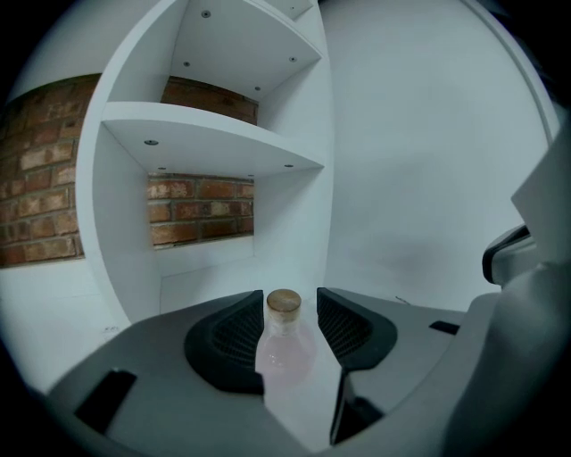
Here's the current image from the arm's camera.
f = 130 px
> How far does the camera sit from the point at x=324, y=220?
Looks like 0.228 metres.
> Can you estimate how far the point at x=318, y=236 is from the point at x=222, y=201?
approx 0.311 metres
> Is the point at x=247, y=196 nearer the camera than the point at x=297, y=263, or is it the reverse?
The point at x=297, y=263 is nearer the lens.
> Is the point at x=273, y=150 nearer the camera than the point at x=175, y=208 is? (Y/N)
Y
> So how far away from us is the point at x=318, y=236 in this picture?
Somewhere near 0.233 metres.
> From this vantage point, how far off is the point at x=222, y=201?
Its depth is about 0.386 metres.
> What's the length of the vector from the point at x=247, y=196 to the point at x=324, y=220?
0.306 metres
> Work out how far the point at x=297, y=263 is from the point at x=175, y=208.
Somewhere around 0.343 metres.
